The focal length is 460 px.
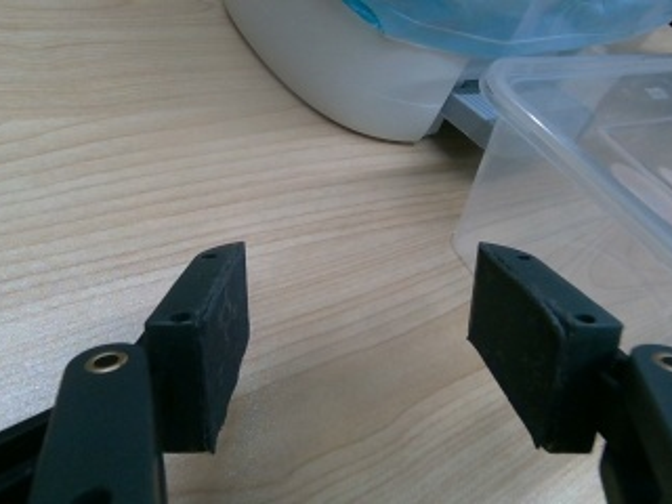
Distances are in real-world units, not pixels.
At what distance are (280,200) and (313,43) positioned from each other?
7.0 centimetres

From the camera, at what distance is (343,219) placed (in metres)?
0.167

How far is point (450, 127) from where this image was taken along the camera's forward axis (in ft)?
0.757

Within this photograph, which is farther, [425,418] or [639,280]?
[425,418]

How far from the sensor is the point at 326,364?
128mm

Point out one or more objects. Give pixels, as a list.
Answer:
- container [610, 158]

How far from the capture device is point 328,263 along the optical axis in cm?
15.2

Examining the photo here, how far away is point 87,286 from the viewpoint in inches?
4.80

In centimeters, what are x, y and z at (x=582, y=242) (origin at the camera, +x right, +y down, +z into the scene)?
(6.0, -0.2, 11.3)

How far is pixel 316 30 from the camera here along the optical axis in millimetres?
180

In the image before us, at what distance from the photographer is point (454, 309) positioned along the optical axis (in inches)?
6.08

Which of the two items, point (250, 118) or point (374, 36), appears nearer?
point (374, 36)

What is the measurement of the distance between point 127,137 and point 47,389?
3.75 inches

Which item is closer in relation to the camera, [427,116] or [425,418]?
[425,418]

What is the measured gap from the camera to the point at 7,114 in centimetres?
15.3

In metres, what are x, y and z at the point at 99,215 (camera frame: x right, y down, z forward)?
(-0.073, -0.011, 0.138)

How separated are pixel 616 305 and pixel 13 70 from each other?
8.42 inches

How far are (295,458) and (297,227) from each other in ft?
0.250
